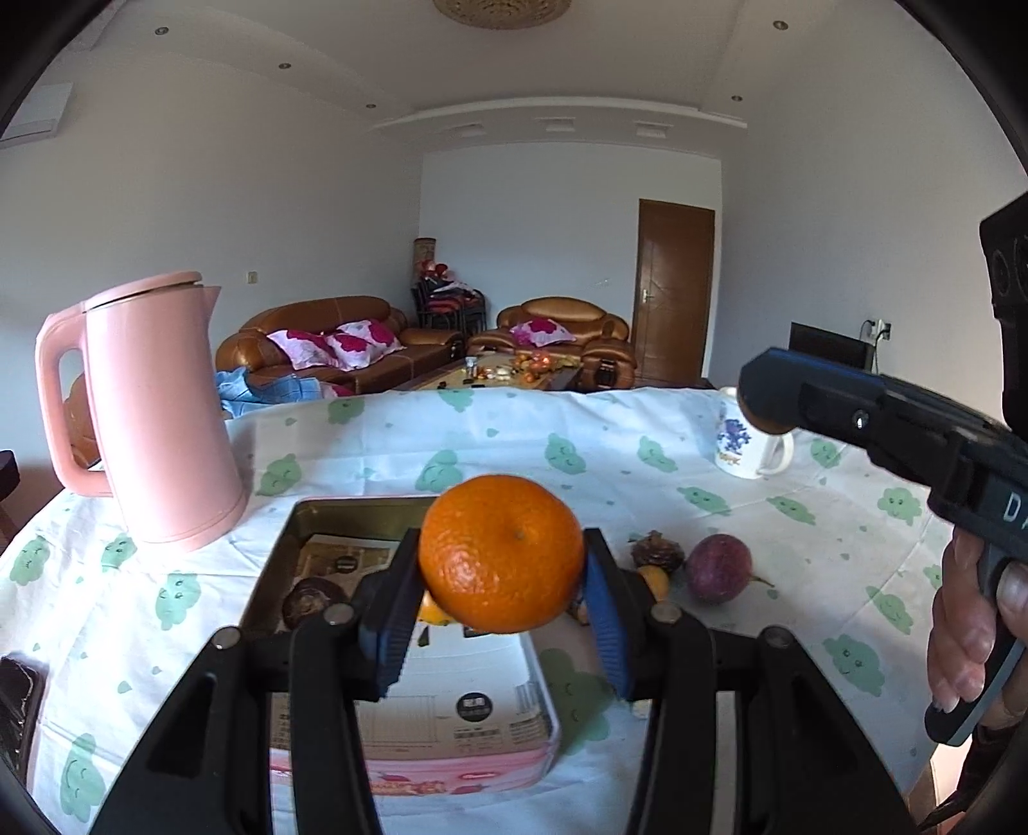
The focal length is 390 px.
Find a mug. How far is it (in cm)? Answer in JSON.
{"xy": [744, 453], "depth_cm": 41.6}
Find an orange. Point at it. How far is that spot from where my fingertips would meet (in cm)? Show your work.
Where the fingertips would meet: pixel (502, 541), depth ≈ 13.1 cm
Orange: pixel (501, 552), depth ≈ 9.4 cm
Forward = object depth - fingertip depth = 9.4 - 13.1 = -3.7 cm
Right of the fingertips ≈ 0.0 cm
Down from the fingertips ≈ -0.7 cm
Distance = sqrt(forward^2 + right^2 + down^2) = sqrt((-3.7)^2 + 0.0^2 + (-0.7)^2) = 3.8 cm
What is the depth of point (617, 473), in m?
0.430
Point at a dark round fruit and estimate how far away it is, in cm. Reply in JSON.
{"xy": [719, 566], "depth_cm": 22.4}
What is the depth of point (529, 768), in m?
0.115
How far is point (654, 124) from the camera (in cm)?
272.1
